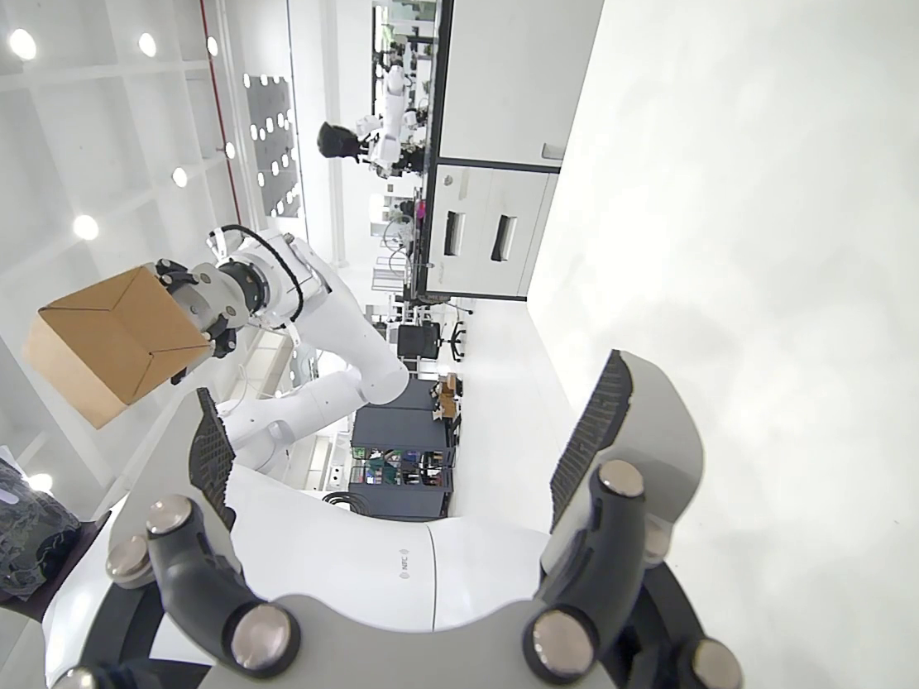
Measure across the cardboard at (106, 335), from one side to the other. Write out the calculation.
Actual size ≈ 8.2 cm
Edge pixels: (76, 292), (147, 393)
Apparent size = sqrt((147 - 76)^2 + (393 - 292)^2) = 123 px
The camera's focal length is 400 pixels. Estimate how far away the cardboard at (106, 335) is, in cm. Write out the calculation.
Depth = focal length * actual size / apparent size = 400 * 8.2 / 123 = 26.7 cm
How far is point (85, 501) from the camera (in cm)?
425.6
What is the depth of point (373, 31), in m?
5.616
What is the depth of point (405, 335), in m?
4.608
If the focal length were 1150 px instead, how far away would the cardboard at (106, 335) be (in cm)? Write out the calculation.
Depth = focal length * actual size / apparent size = 1150 * 8.2 / 123 = 76.7 cm
